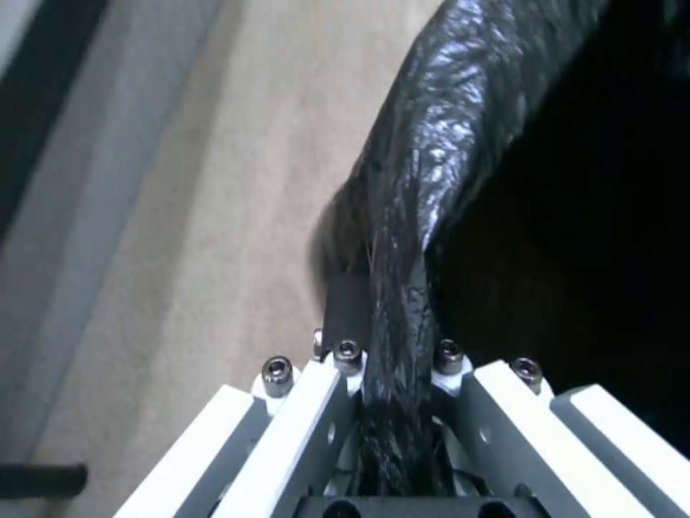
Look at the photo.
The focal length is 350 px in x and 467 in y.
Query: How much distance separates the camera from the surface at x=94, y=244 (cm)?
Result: 49.3 cm.
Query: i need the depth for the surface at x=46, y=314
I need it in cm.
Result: 43.5 cm.
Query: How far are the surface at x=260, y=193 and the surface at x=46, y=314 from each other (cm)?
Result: 29.3 cm.
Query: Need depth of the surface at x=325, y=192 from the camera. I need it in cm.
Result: 51.4 cm.
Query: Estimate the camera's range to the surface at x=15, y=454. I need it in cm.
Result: 42.2 cm.
